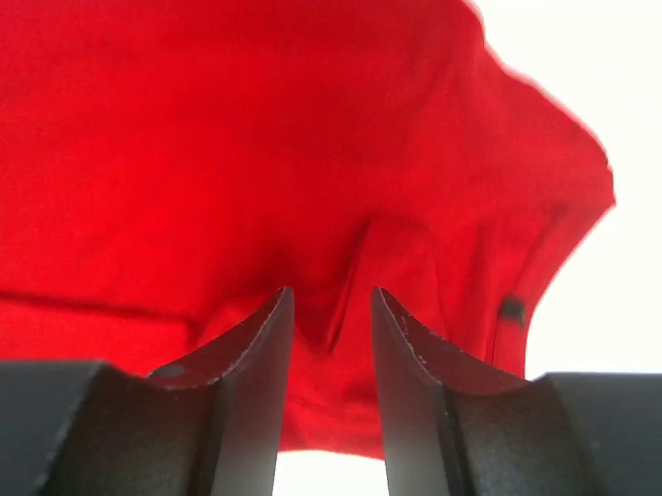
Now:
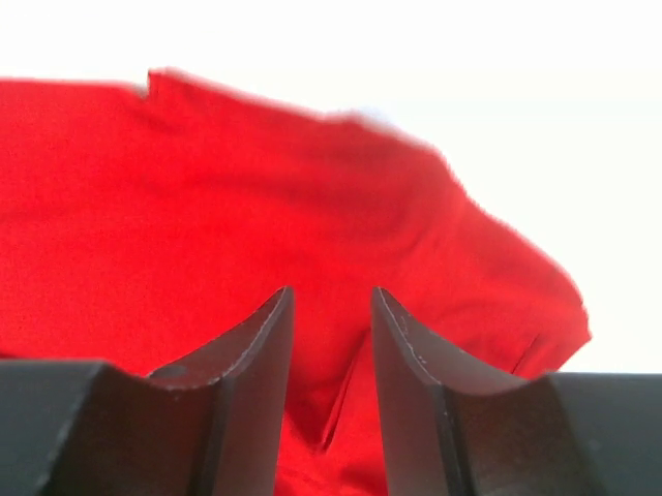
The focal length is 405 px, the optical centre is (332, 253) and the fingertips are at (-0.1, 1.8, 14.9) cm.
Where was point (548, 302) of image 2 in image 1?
[571, 164]
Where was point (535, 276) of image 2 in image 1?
[557, 134]
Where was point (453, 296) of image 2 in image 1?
[467, 164]
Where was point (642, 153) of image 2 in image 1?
out of view
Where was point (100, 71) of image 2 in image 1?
out of view
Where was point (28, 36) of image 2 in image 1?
out of view
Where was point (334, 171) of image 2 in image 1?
[335, 14]
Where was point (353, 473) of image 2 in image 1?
[358, 390]
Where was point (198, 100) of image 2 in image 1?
out of view
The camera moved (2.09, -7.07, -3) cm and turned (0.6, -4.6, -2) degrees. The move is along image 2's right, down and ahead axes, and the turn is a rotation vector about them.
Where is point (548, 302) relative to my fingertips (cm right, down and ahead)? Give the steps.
Same point in image 1: (571, 164)
Lens distortion: small
Without the rotation = (571, 164) rotated by (-0.6, 4.6, 2) degrees = (620, 173)
Disparity in y = 173 - 302 = -129 px
Pixels from centre = 173 - 253 = -80 px
Depth = (focal length · move down - pixels from centre · move ahead) / disparity = (405 · (-7.07) - (-80) · (-3)) / (-129) = (-2863.35 - 240) / (-129) = -3103.35 / (-129) = 24.1 cm
Right of the camera ≈ 13.1 cm
Down from the camera ≈ 2.9 cm
Offset = (right, down, depth) - fingertips = (13.1, 2.9, 24.1) - (-0.1, 1.8, 14.9) = (13.2, 1.1, 9.2) cm
Is that point where the fingertips would close? no
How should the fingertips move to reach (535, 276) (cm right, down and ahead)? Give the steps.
Same point in image 1: (557, 134)
Lens distortion: small
Without the rotation = (557, 134) rotated by (-0.6, 4.6, 2) degrees = (605, 142)
Disparity in y = 142 - 276 = -134 px
Pixels from centre = 142 - 253 = -111 px
Depth = (focal length · move down - pixels from centre · move ahead) / disparity = (405 · (-7.07) - (-111) · (-3)) / (-134) = (-2863.35 - 333) / (-134) = -3196.35 / (-134) = 23.9 cm
Right of the camera = (x - centre x) · depth / focal length = (535 - 332) · 23.9 / 405 = 12.0 cm
Down from the camera = (y - centre y) · depth / focal length = (276 - 253) · 23.9 / 405 = 1.4 cm
Offset = (right, down, depth) - fingertips = (12.0, 1.4, 23.9) - (-0.1, 1.8, 14.9) = (12.1, -0.4, 9.0) cm
Is that point where the fingertips would close? no
